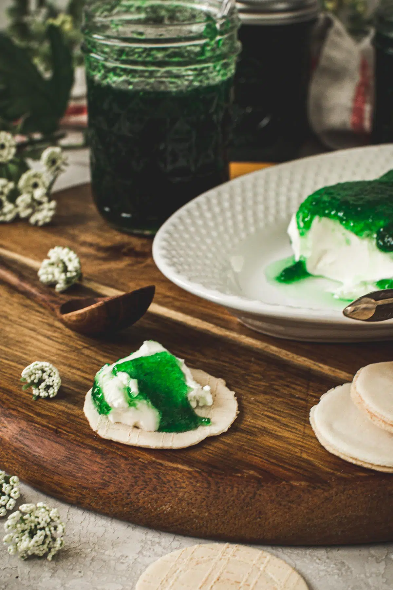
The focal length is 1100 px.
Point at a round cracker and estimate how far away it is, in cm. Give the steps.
Pixel: (171, 439)
Endpoints: (97, 433), (236, 407)
Size in the image = √((236 − 97)² + (433 − 407)²) = 141 px
Physical size ≈ 5.9 cm
Distance from the camera = focal length × physical size / size in the image = 1100 × 5.9 / 141 = 46.0 cm
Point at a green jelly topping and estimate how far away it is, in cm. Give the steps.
Pixel: (158, 392)
Endpoints: (113, 367), (210, 421)
Size in the image = √((210 − 113)² + (421 − 367)²) = 111 px
Physical size ≈ 4.6 cm
Distance from the camera = focal length × physical size / size in the image = 1100 × 4.6 / 111 = 45.6 cm
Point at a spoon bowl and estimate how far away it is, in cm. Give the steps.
Pixel: (105, 312)
Endpoints: (61, 320), (151, 300)
Size in the image = √((151 − 61)² + (320 − 300)²) = 92 px
Physical size ≈ 4.4 cm
Distance from the camera = focal length × physical size / size in the image = 1100 × 4.4 / 92 = 52.6 cm
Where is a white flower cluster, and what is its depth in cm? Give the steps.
Pixel: (34, 531)
Endpoints: (5, 535), (64, 528)
Size in the image = √((64 − 5)² + (535 − 528)²) = 59 px
Physical size ≈ 2.3 cm
Distance from the camera = focal length × physical size / size in the image = 1100 × 2.3 / 59 = 42.9 cm
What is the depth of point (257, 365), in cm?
50.1
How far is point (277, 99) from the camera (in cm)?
71.9
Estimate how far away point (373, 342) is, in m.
0.52
